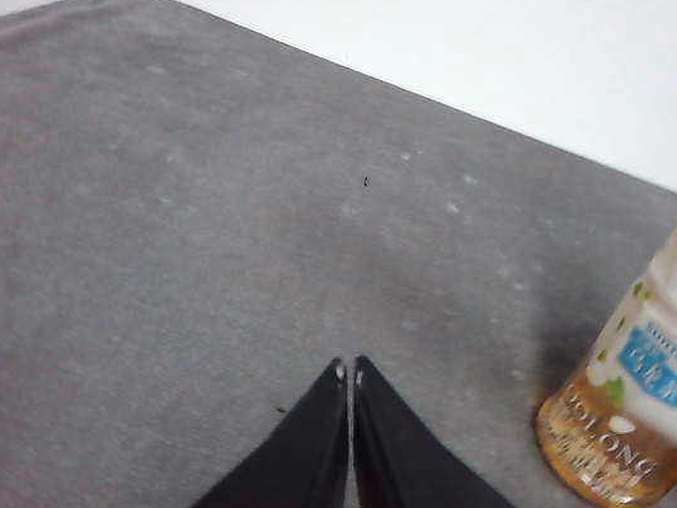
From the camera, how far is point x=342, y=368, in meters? around 0.124 meters
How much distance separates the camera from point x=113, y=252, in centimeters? around 30.5 centimeters
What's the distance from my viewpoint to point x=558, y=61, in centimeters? around 62.3 centimeters
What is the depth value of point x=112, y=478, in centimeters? around 21.3 centimeters
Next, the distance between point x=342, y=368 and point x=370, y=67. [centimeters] around 59.0 centimeters
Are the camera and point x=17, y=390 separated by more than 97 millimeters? yes
